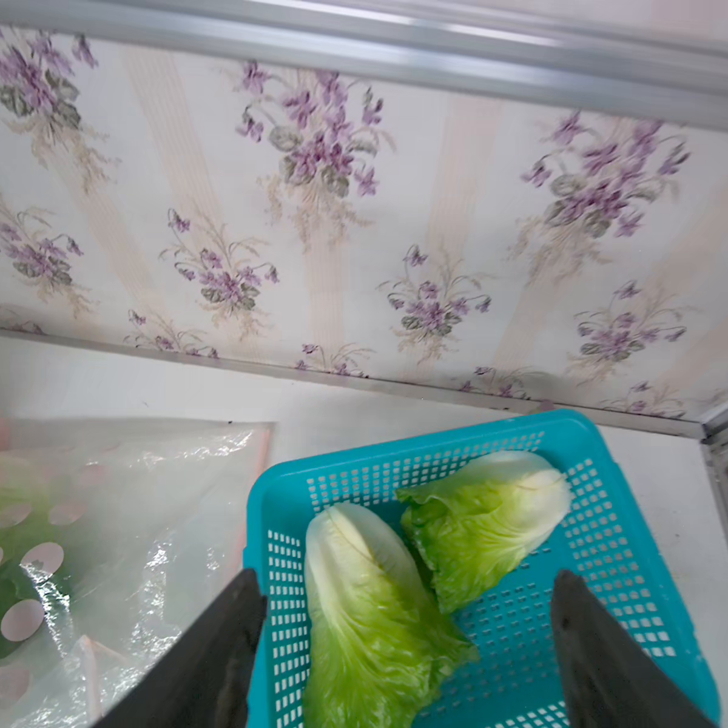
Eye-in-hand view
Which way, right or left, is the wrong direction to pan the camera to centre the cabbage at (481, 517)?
left

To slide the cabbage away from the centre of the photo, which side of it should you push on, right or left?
left

